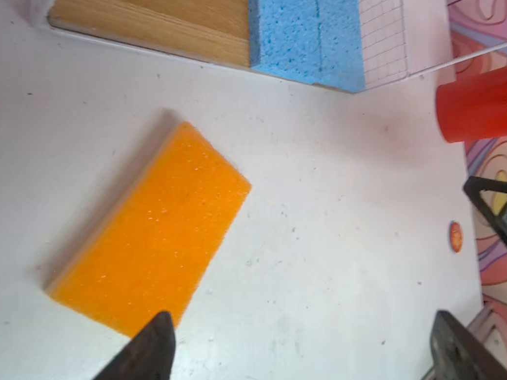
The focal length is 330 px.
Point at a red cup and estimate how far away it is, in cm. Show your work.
Location: (496, 103)
Edges: (487, 72), (496, 136)
Size in the image = √((496 - 487)² + (136 - 72)²) = 65 px
Real size ≈ 10.2 cm
Distance from the camera = focal length · real size / size in the image = 330 · 10.2 / 65 = 51.8 cm
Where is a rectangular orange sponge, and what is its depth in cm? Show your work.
Location: (134, 274)
Edges: (117, 207), (202, 275)
Size in the image = √((202 - 117)² + (275 - 207)²) = 109 px
Real size ≈ 6.9 cm
Distance from the camera = focal length · real size / size in the image = 330 · 6.9 / 109 = 20.9 cm
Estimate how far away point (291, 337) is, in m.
0.292
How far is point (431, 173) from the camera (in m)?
0.551
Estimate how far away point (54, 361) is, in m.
0.175
